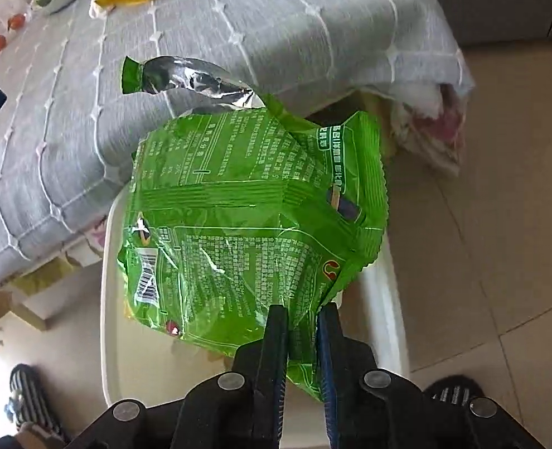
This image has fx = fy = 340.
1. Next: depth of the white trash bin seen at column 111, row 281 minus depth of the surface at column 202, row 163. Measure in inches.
~3.8 in
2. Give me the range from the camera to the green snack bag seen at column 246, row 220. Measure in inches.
~5.5 in
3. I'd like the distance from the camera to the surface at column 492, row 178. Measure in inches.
~19.0 in
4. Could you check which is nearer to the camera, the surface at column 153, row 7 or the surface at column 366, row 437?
The surface at column 366, row 437
